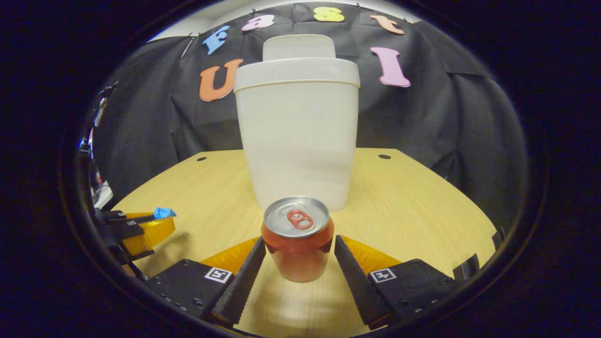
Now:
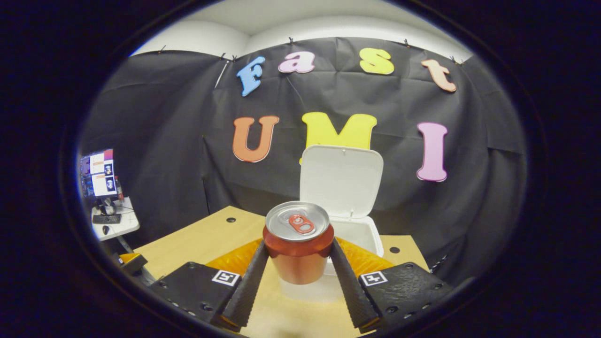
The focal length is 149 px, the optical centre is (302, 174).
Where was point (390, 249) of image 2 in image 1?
[379, 155]
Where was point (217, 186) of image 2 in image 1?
[186, 136]
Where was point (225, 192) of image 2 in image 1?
[194, 139]
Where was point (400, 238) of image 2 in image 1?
[385, 150]
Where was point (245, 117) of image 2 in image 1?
[210, 67]
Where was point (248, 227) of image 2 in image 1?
[219, 159]
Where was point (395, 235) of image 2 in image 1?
[378, 148]
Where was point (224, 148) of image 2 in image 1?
[191, 98]
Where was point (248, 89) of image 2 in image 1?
[213, 49]
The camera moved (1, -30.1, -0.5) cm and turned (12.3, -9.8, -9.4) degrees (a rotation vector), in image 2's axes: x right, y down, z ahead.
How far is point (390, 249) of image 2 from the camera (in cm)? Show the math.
In image 1: (379, 155)
Lens distortion: too large to triangulate
Depth ~ 52.5 cm
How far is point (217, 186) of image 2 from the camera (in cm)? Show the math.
In image 1: (186, 136)
Lens distortion: too large to triangulate
Depth ~ 91.6 cm
